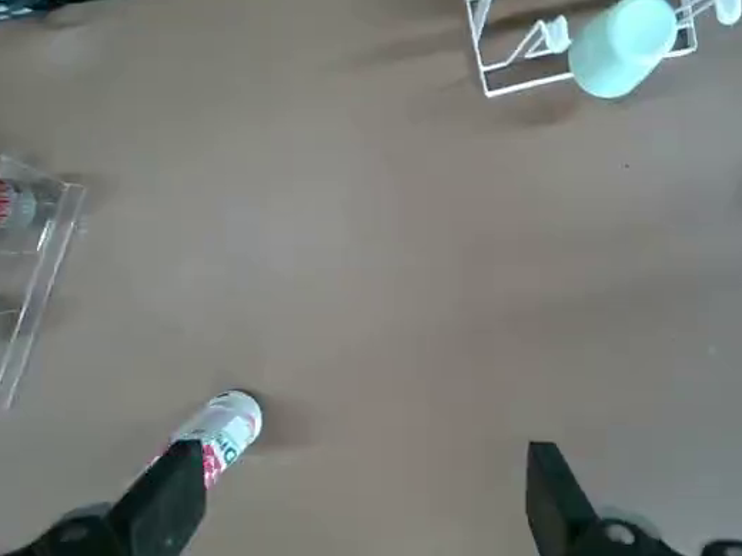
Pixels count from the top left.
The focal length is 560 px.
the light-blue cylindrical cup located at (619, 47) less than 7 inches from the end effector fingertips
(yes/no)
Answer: no
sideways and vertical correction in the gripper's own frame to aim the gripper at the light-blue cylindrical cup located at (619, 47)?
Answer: right 7.1 inches; up 7.6 inches
